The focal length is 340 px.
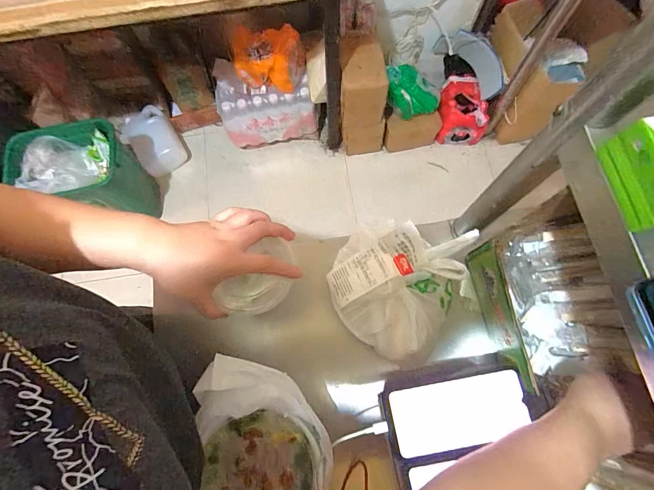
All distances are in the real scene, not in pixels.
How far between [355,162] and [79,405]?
132.0 centimetres

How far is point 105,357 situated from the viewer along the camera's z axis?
0.29 meters

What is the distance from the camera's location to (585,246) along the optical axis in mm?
420

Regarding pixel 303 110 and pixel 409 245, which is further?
pixel 303 110

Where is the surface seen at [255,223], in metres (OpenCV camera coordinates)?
(-0.081, -0.025, 0.390)

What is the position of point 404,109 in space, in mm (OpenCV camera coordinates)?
(277, -482, 1221)

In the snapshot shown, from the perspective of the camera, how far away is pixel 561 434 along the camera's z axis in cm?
29.3

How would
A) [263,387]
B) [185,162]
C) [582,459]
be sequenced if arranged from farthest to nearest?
1. [185,162]
2. [263,387]
3. [582,459]

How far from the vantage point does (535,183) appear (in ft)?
1.18

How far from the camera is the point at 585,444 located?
11.17 inches

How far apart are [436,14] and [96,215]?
1.18 meters

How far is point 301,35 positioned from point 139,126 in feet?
2.35

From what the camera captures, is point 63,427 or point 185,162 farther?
point 185,162

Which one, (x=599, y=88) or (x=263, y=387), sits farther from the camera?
(x=263, y=387)

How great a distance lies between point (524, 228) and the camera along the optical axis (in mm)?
438

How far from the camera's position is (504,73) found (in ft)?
3.90

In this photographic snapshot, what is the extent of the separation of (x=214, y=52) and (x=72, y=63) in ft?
1.76

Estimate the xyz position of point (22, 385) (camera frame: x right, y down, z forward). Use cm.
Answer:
(-19.9, 9.2, 22.4)

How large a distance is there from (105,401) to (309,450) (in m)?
0.25

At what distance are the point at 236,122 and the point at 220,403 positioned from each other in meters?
1.08

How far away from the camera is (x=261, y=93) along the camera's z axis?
119.4 cm

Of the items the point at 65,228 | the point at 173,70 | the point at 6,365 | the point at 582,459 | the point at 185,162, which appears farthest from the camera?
the point at 185,162

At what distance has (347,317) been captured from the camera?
465mm
